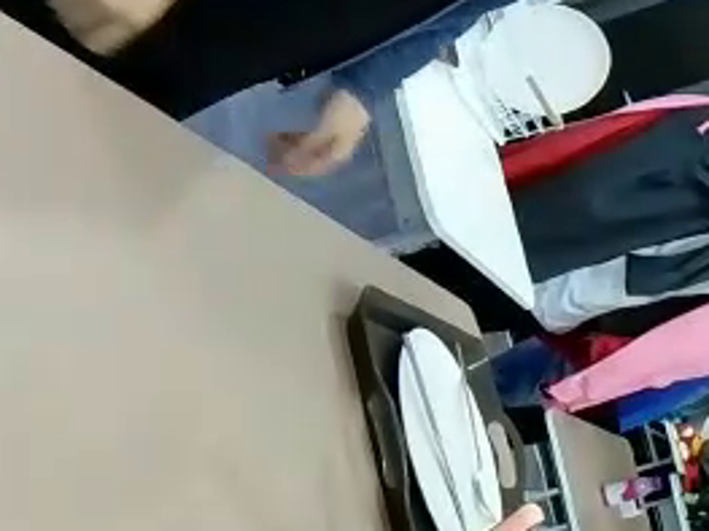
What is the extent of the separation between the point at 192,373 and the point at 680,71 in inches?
190.22

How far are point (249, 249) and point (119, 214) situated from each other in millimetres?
164

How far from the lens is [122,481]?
0.508 meters

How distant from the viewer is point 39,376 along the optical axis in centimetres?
47.4

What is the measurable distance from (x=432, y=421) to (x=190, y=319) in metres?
0.388

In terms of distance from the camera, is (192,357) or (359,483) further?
(359,483)

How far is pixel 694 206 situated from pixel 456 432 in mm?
1200

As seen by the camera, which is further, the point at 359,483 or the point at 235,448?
the point at 359,483

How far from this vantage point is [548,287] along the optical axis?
7.076ft

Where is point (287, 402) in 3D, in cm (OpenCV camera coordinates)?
(-5.0, 10.0, 71.4)

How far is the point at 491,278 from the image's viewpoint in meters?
1.582

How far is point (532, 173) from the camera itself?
2.147m

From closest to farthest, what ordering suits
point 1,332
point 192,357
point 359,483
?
point 1,332 → point 192,357 → point 359,483

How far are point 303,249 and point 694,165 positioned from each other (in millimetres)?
1403

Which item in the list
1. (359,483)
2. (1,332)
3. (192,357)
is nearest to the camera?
(1,332)

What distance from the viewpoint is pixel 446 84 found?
1648 mm

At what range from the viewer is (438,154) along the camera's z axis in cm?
145.3

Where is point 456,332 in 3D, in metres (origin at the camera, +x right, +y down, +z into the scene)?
(0.118, 0.077, 1.128)

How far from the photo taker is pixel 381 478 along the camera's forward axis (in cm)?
83.1

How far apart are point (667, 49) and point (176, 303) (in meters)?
4.861

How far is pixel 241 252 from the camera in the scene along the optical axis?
2.393ft

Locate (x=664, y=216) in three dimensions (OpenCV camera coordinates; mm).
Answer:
(657, -111, 2020)
